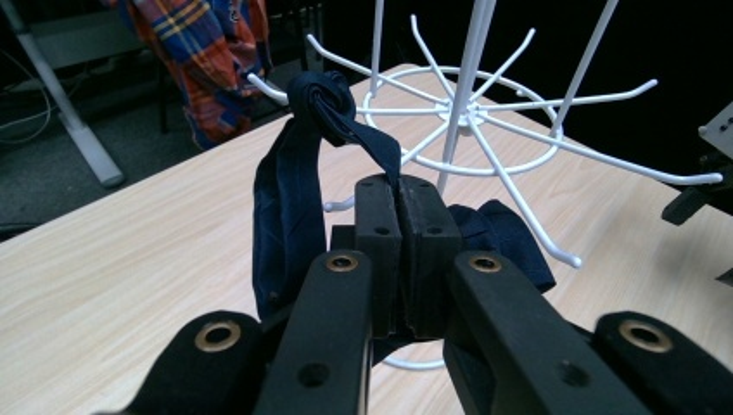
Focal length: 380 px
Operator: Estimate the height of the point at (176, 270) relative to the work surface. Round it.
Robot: It's 0 centimetres up.
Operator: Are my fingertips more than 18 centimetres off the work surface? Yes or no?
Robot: yes
